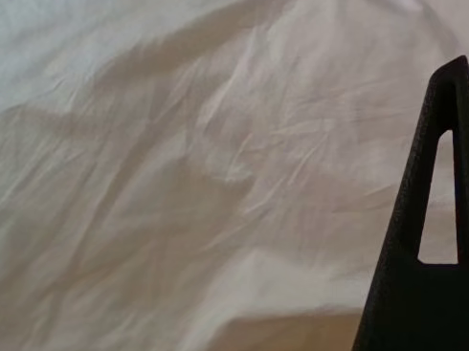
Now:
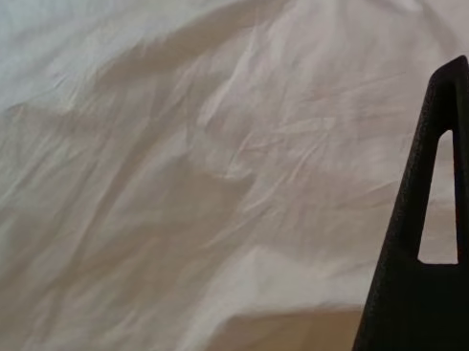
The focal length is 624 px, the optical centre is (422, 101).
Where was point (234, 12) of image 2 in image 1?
[234, 13]
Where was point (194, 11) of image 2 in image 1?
[193, 12]
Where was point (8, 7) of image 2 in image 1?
[6, 8]
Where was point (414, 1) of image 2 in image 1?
[415, 1]
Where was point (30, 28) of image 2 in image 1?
[28, 29]
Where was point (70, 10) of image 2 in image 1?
[68, 11]
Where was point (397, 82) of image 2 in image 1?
[397, 83]
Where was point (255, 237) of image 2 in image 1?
[254, 239]
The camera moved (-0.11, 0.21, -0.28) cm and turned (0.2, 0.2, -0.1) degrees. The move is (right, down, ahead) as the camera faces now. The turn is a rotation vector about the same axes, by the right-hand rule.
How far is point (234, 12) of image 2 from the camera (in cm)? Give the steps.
Same point in image 1: (234, 13)
Lens distortion: small
Corrected for the turn = (234, 13) rotated by (-0.2, -0.2, 0.1) degrees = (232, 15)
Parallax in y = 15 - 12 = 3 px, too small to triangulate
Depth ~ 36.9 cm
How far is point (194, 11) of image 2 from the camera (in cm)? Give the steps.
Same point in image 1: (193, 12)
Lens distortion: small
Corrected for the turn = (193, 12) rotated by (-0.2, -0.2, 0.1) degrees = (191, 14)
Parallax in x = 191 - 194 = -3 px, too small to triangulate
Depth ~ 36.9 cm
